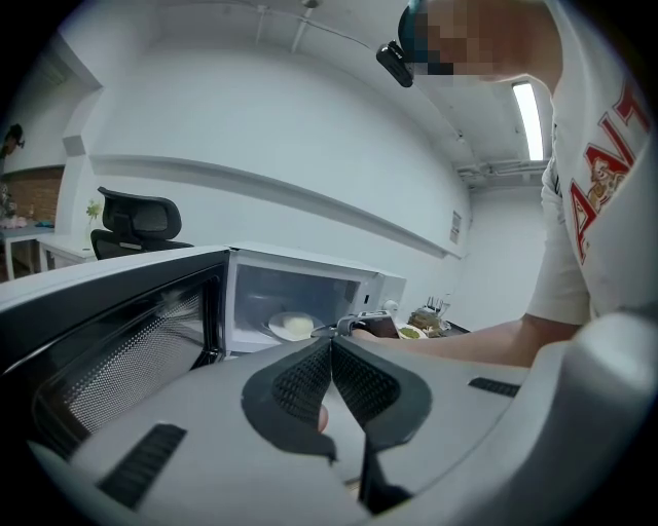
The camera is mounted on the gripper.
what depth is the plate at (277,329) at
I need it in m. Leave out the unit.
0.358

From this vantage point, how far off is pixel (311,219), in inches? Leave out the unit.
57.4

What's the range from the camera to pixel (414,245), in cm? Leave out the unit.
213.8

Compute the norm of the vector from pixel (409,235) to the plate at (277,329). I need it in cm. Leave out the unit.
220.1

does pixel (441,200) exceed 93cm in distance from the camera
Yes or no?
Yes.

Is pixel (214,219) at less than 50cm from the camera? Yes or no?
No.

